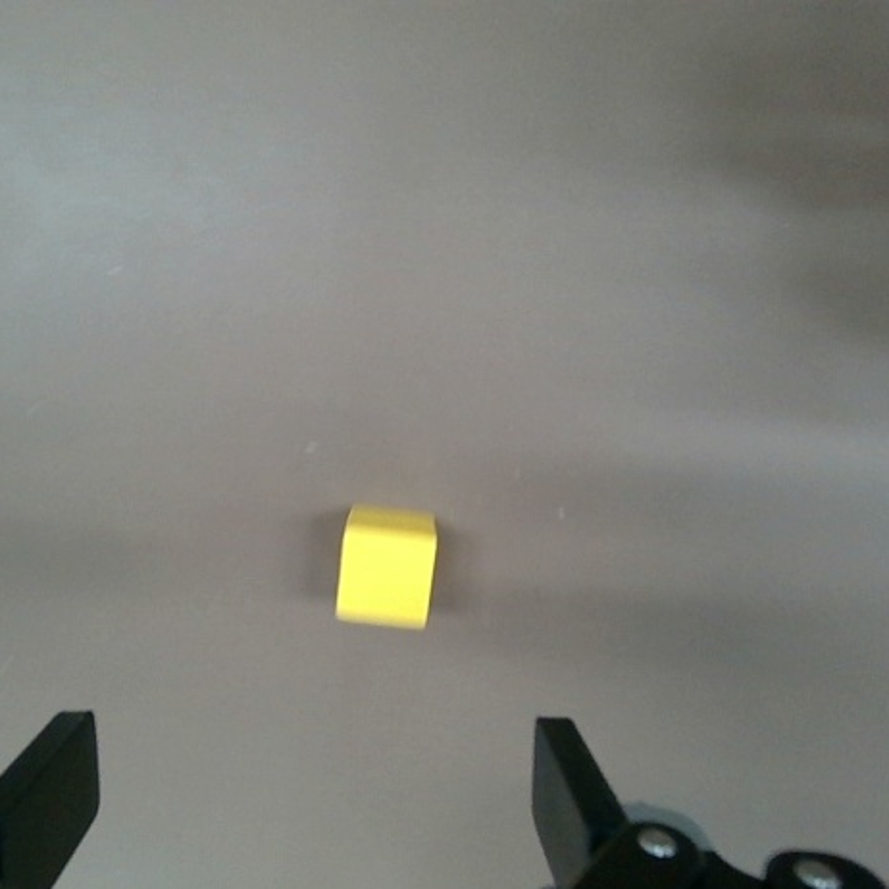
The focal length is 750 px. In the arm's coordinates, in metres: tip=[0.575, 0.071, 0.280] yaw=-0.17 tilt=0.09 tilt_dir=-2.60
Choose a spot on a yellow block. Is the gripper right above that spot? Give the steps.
Yellow block: at (387, 543)
Spot straight below the gripper: (380, 484)
Gap right in the image ≈ 0.005 m
Gap up in the image ≈ -0.023 m
Image right, in the arm's axes = (cos(yaw), sin(yaw)) = (cos(-0.17), sin(-0.17)) = (0.986, -0.169)
Image up, in the arm's axes = (-sin(yaw), cos(yaw)) = (0.169, 0.986)
Move = gap right * image right + gap up * image up = 0.005 * (0.986, -0.169) + (-0.023) * (0.169, 0.986) = (0.001, -0.024) m
Target = tip + move = (0.575, 0.071) + (0.001, -0.024) = (0.576, 0.047) m
Length of the move = sqrt(0.001^2 + (-0.024)^2) = 0.024 m
Lined up (within 0.02 m)? 0.024 >= 0.02, so no
